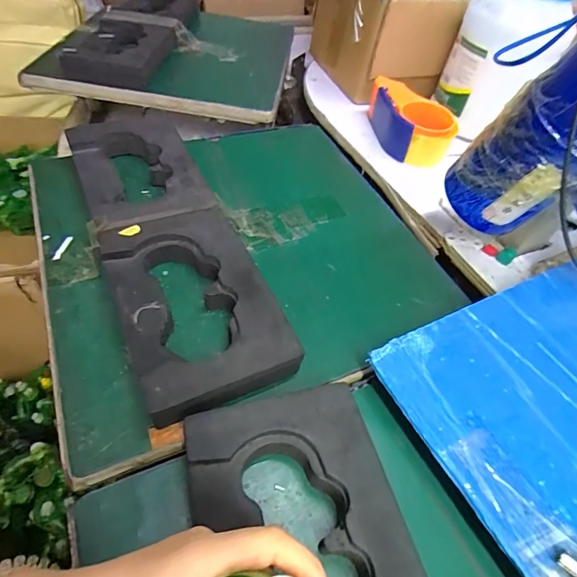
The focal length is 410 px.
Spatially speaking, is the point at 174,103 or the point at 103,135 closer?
the point at 103,135

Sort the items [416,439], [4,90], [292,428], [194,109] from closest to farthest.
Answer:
[292,428] → [416,439] → [194,109] → [4,90]

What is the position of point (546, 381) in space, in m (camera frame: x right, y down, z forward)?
(0.215, 0.077, 0.343)

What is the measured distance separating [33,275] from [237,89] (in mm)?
515

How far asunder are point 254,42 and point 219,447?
770mm

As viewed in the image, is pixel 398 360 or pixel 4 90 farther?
pixel 4 90

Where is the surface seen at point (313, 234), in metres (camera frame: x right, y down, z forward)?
(0.029, -0.062, 0.478)

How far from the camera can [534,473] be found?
293 mm

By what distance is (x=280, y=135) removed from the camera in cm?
59.4

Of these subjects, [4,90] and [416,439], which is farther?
[4,90]

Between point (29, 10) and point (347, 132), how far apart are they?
5.439 ft

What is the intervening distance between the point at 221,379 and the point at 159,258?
0.533 feet

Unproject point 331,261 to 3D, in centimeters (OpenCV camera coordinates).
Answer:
(4.7, -3.0, 45.4)

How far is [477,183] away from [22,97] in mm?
1770

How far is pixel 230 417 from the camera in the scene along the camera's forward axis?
29.7 cm

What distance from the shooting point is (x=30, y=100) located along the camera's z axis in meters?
1.557

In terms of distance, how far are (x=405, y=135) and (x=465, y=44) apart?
163 millimetres

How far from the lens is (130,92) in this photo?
0.650m

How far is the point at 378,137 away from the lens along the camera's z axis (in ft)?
1.953

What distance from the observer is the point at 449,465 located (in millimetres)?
294

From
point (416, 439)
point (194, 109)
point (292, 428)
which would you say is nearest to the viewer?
point (292, 428)

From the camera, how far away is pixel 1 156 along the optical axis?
3.743 ft

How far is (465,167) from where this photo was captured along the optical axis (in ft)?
1.332
